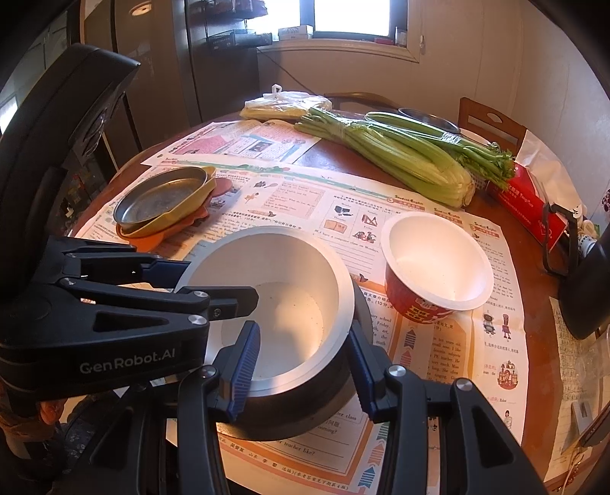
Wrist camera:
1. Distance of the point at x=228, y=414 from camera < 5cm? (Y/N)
N
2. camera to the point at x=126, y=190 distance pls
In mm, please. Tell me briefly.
The estimated depth of the point at x=126, y=190 from the camera is 352mm.
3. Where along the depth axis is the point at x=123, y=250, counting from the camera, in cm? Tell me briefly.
From where the picture was taken, the point at x=123, y=250 is about 12.1cm away.
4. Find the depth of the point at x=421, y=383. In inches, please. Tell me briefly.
In this image, the depth of the point at x=421, y=383 is roughly 2.6in.
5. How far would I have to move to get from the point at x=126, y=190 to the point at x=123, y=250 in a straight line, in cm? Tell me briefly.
The distance separating the point at x=126, y=190 and the point at x=123, y=250 is roughly 36.0cm.
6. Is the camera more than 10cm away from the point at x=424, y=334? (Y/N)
Y
